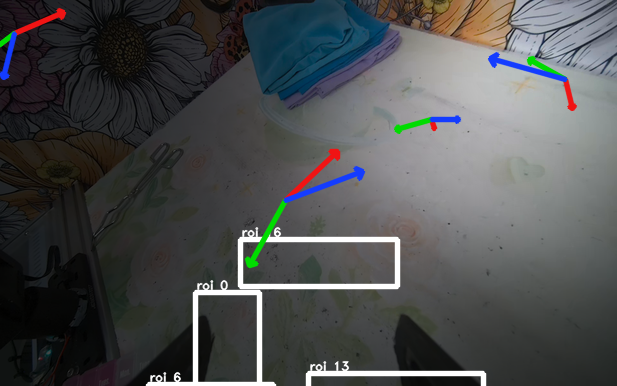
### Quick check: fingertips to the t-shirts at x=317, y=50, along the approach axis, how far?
About 15.0 in.

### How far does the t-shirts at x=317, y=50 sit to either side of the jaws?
Right by 1.2 in.

